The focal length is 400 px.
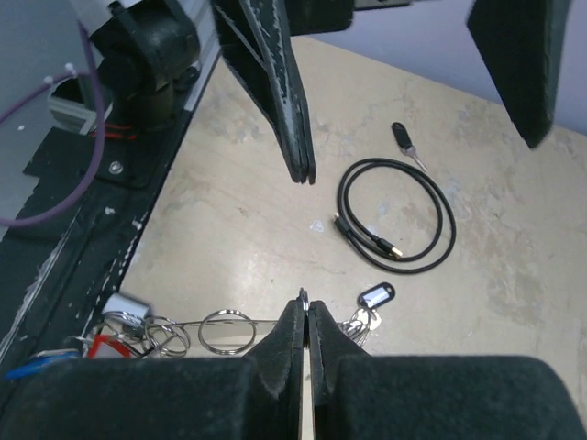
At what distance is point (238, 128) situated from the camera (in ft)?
1.680

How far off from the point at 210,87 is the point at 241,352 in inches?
13.57

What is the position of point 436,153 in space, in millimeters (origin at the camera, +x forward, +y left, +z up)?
(574, -209, 97)

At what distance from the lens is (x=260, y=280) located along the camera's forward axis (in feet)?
1.379

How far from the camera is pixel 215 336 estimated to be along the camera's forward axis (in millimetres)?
383

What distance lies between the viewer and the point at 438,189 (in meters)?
0.536

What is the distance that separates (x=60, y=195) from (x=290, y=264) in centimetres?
24.4

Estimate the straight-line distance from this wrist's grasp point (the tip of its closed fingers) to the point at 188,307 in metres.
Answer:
0.271

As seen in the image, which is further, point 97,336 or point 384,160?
point 384,160

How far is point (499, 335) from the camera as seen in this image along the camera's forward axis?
0.451 m

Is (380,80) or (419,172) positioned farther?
(380,80)

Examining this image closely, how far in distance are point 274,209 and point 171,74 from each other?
17.7 cm

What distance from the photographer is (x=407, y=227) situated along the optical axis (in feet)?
1.628

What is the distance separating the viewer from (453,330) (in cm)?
44.1

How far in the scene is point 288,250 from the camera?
17.47 inches

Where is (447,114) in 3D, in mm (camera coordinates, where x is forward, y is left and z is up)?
(625, -245, 169)

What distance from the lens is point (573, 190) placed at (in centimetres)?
60.8

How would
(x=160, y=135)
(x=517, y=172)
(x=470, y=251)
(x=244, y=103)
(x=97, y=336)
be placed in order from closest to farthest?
(x=97, y=336), (x=160, y=135), (x=470, y=251), (x=244, y=103), (x=517, y=172)

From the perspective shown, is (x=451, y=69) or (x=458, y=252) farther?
(x=451, y=69)

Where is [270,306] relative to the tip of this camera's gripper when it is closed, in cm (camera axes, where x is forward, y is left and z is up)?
(26.1, 2.9, -6.1)

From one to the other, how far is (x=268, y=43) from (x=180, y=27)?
0.964ft

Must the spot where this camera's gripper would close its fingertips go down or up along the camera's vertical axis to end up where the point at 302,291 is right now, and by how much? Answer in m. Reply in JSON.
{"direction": "down", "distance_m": 0.040}

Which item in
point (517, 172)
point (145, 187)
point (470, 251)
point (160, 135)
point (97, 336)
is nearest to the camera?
point (97, 336)

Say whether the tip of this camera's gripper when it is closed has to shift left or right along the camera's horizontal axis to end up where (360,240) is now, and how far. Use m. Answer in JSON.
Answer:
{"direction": "right", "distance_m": 0.074}

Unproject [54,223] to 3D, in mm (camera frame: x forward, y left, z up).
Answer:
(394, 231, -3)

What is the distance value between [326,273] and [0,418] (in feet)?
1.010

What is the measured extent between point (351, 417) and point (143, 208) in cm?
42.9
